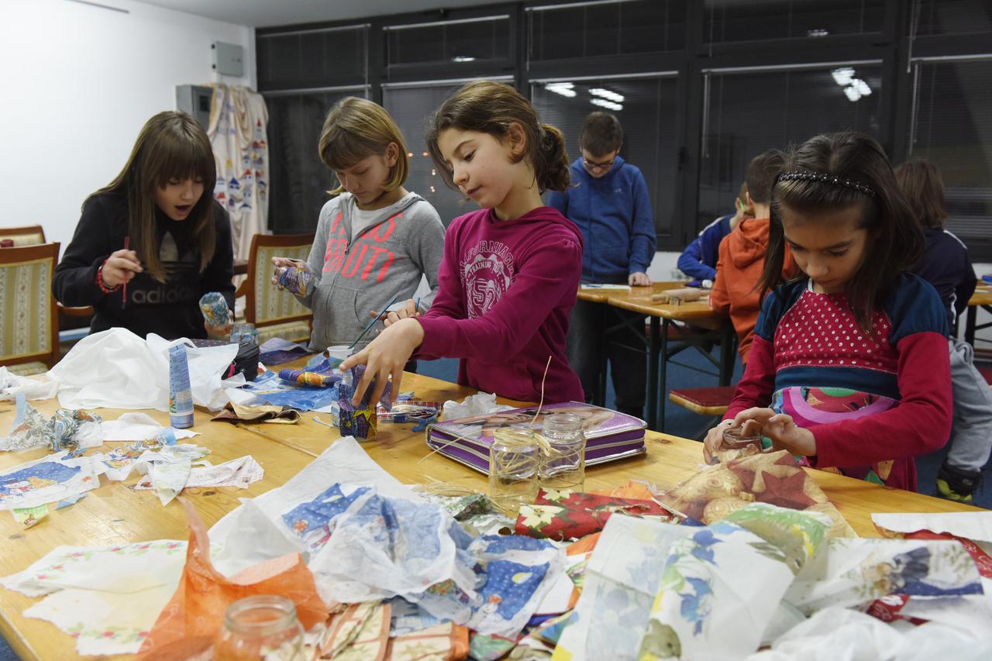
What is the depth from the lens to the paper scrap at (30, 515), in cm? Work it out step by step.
Edges: (13, 518), (48, 513)
Physical size across the line of sight ≈ 5.3 cm
Apparent size = √((48 − 13)² + (518 − 513)²) = 35 px
Focal length ≈ 750 px
Depth = focal length × physical size / apparent size = 750 × 5.3 / 35 = 113.6 cm
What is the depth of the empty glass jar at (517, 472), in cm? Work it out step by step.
Edges: (515, 428), (512, 516)
Physical size across the line of sight ≈ 13.7 cm
Apparent size = √((515 − 512)² + (516 − 428)²) = 88 px
Depth = focal length × physical size / apparent size = 750 × 13.7 / 88 = 116.8 cm
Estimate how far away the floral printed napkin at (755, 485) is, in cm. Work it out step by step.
Edges: (654, 498), (843, 515)
Physical size across the line of sight ≈ 27.0 cm
Apparent size = √((843 − 654)² + (515 − 498)²) = 190 px
Depth = focal length × physical size / apparent size = 750 × 27.0 / 190 = 106.6 cm
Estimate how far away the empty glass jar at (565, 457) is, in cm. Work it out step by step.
Edges: (564, 412), (561, 491)
Physical size across the line of sight ≈ 12.5 cm
Apparent size = √((564 − 561)² + (491 − 412)²) = 79 px
Depth = focal length × physical size / apparent size = 750 × 12.5 / 79 = 118.7 cm
